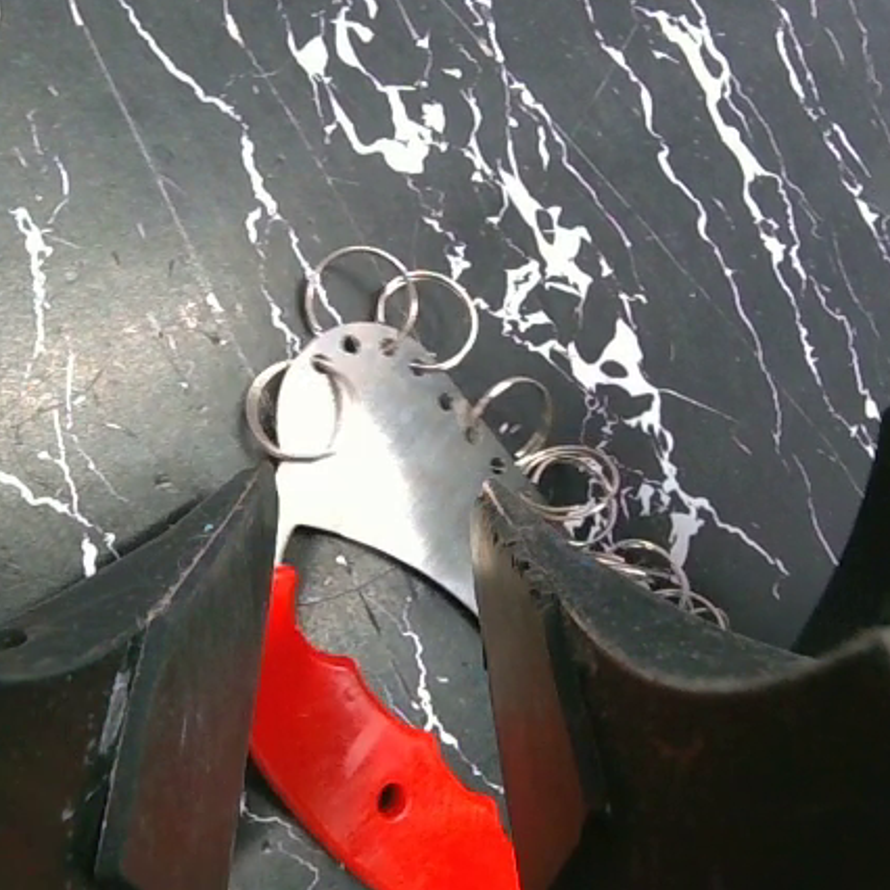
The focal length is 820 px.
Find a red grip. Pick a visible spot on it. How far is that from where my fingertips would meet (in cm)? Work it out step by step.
Where the fingertips would meet: at (369, 500), depth ≈ 14.9 cm
Red grip: at (364, 778), depth ≈ 15.9 cm
Ahead = object depth − fingertip depth = 15.9 − 14.9 = 1.0 cm
Right of the fingertips ≈ -0.1 cm
Down from the fingertips ≈ 5.6 cm
Distance = √(ahead² + right² + down²) = √(1.0² + (-0.1)² + 5.6²) = 5.7 cm
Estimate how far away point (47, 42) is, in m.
0.157
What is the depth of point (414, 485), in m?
0.183
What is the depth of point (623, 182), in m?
0.236
